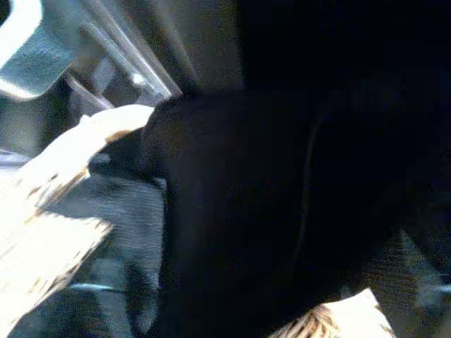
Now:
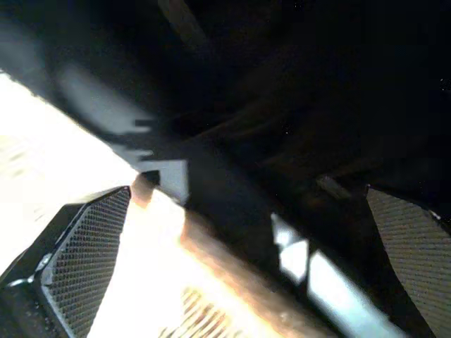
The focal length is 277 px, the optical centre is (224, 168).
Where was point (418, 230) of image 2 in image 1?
on the gripper
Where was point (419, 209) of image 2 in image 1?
on the gripper
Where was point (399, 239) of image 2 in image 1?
on the gripper
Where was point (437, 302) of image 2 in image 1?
on the gripper
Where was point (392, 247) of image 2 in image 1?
on the gripper
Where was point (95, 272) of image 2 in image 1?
on the gripper
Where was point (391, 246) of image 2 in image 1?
on the gripper
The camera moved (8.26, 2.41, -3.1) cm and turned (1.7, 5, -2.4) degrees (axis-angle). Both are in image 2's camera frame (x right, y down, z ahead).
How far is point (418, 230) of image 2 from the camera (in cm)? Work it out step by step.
Match in image 1: it moves with the camera, so can't triangulate
Depth: about 9.0 cm
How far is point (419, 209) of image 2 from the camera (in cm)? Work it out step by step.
Match in image 1: it moves with the camera, so can't triangulate
Depth: about 8.9 cm
